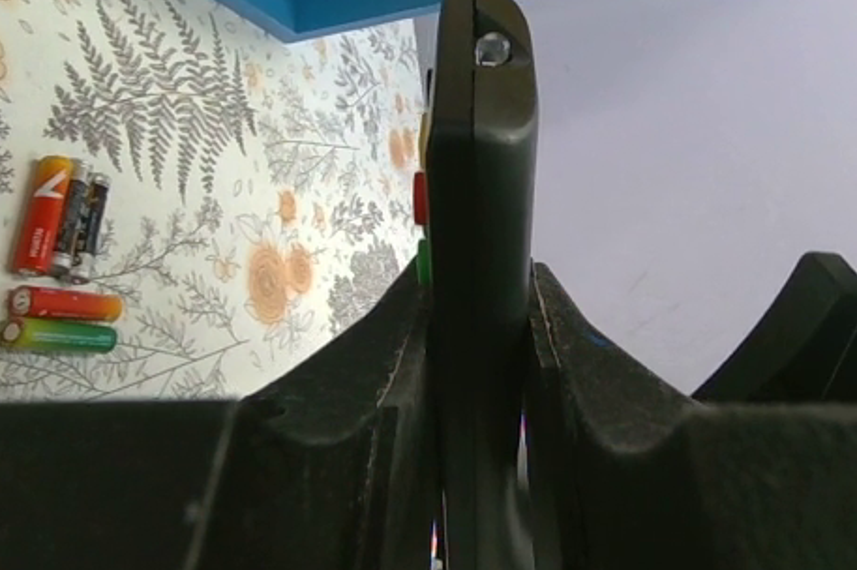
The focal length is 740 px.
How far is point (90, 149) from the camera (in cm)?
28.7
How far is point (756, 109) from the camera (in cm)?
76.6
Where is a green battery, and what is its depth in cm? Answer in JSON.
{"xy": [19, 332], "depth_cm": 23.3}
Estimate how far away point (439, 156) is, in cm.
8.4
